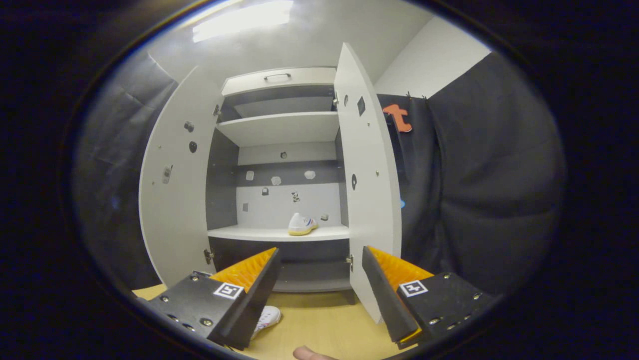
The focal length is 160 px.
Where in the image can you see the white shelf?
(249, 233)

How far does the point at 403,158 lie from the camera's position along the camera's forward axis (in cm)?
93.1

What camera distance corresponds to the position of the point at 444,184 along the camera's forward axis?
884mm

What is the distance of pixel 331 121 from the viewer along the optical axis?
0.563 metres

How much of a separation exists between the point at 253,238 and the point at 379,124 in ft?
1.457

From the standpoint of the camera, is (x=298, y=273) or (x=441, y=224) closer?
(x=298, y=273)

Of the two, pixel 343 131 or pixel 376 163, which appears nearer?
pixel 376 163

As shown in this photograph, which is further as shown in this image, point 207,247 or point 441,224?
point 441,224

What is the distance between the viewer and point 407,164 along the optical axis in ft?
3.071

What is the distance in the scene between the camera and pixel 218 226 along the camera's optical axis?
50.5cm

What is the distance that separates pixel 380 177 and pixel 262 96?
616 mm

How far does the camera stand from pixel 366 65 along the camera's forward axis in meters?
1.529

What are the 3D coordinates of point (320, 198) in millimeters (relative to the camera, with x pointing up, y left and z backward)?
(-77, -2, -729)

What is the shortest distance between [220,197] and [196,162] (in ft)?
0.743

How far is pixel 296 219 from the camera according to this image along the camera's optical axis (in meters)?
0.445

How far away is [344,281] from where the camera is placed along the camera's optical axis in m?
0.415

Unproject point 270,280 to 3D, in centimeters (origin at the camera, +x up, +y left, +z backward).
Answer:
(-8.9, 4.0, -10.3)

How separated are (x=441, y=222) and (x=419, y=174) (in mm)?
433
